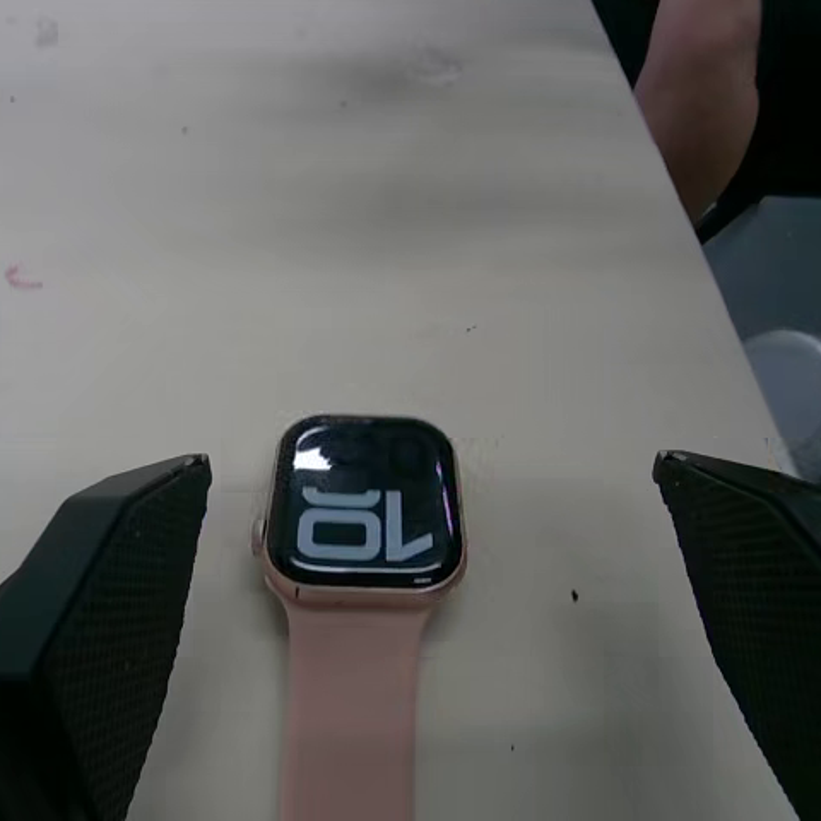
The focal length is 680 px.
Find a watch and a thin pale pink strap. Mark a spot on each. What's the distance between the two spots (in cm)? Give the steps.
Watch: pixel (360, 537), depth ≈ 12.1 cm
Thin pale pink strap: pixel (348, 768), depth ≈ 10.4 cm
Difference in the image plane ≈ 3.3 cm
Depth difference = 12.1 − 10.4 = 1.7 cm
Straight-line distance = √(difference in the image plane² + depth difference²) = √(3.3² + 1.7²) = 3.7 cm
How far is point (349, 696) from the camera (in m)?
0.111
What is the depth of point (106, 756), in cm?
6.7
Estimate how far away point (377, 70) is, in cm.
26.4
